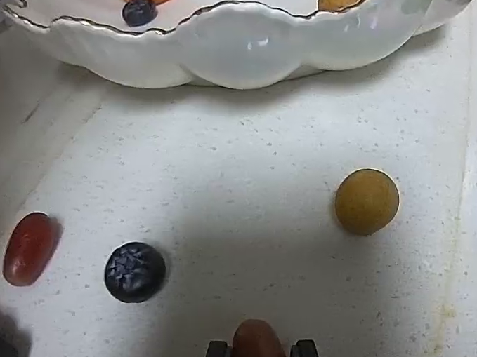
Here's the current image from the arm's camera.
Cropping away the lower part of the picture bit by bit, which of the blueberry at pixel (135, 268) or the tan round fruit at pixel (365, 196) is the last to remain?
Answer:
the tan round fruit
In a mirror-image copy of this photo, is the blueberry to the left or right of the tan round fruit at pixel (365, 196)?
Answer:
right
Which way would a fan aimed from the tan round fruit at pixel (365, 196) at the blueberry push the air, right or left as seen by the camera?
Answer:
left
